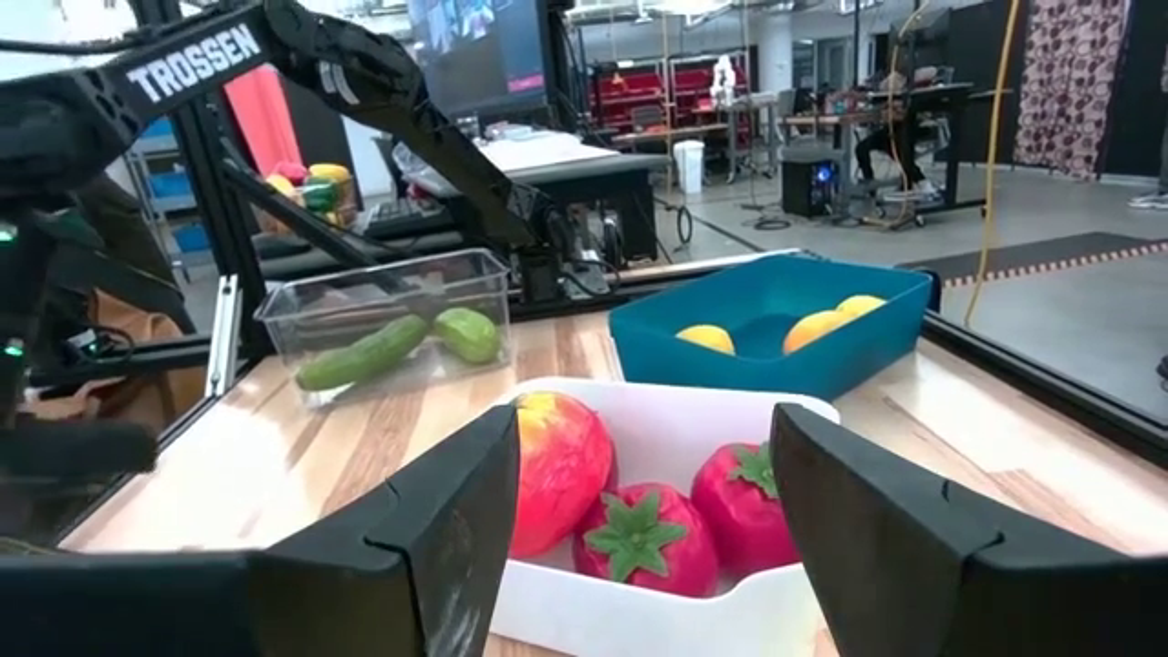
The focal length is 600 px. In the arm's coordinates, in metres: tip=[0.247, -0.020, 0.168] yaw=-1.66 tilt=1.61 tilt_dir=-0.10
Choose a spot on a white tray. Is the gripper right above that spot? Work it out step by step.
White tray: at (643, 438)
Spot straight below the gripper: below the picture
Error right in the picture ~ 0.012 m
Error up in the picture ~ 0.226 m
Picture right, in the arm's axes = (cos(yaw), sin(yaw)) = (cos(-1.66), sin(-1.66)) = (-0.089, -0.996)
Picture up, in the arm's axes = (-sin(yaw), cos(yaw)) = (0.996, -0.089)
Move = error right * picture right + error up * picture up = 0.012 * (-0.089, -0.996) + 0.226 * (0.996, -0.089) = (0.224, -0.032) m
Goal = tip + move = (0.247, -0.020) + (0.224, -0.032) = (0.471, -0.052) m
Length of the move = sqrt(0.224**2 + (-0.032)**2) = 0.226 m
Lined up (within 0.02 m)? 0.226 >= 0.02, so no
